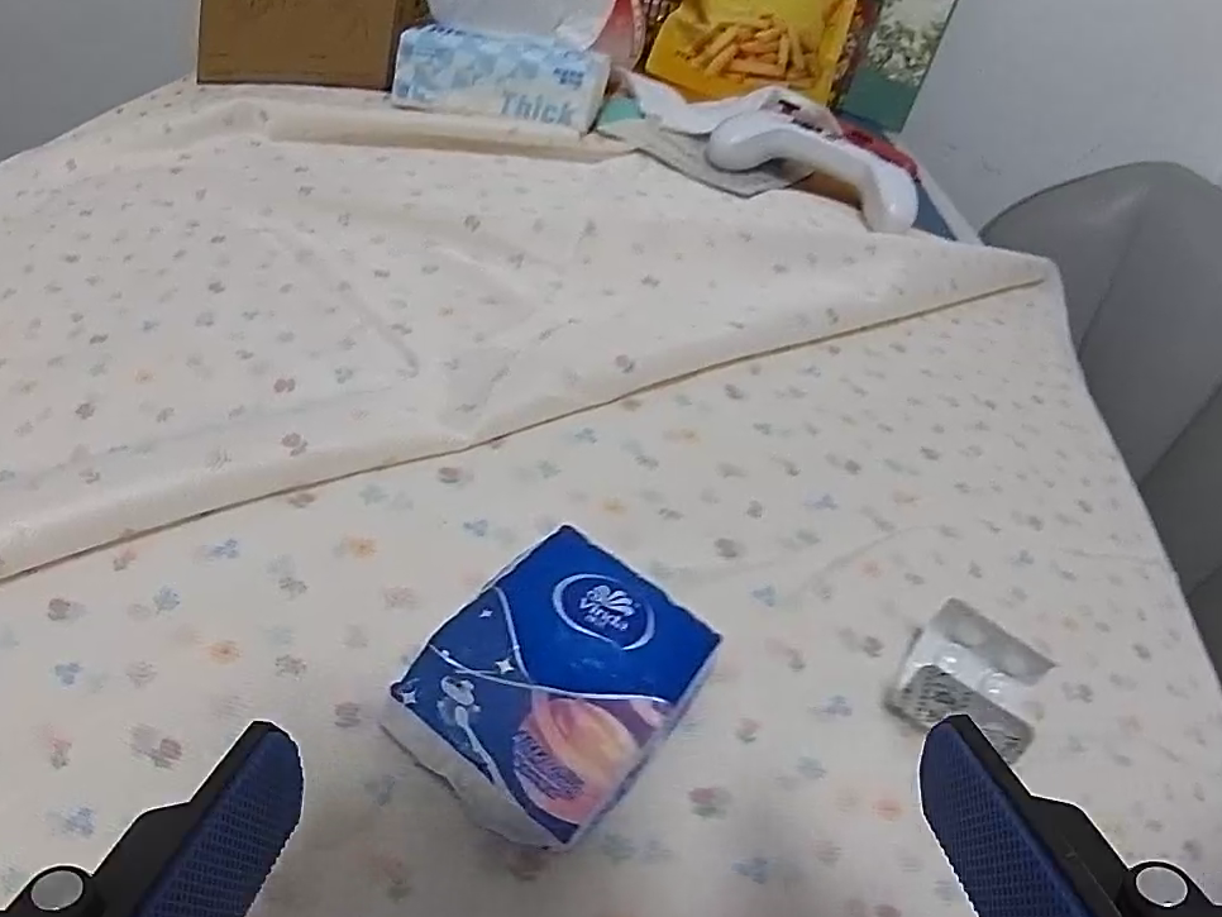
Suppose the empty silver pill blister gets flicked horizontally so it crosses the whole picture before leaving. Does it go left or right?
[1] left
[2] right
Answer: [1]
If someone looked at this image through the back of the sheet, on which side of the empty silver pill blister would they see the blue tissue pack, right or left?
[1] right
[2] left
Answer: [1]
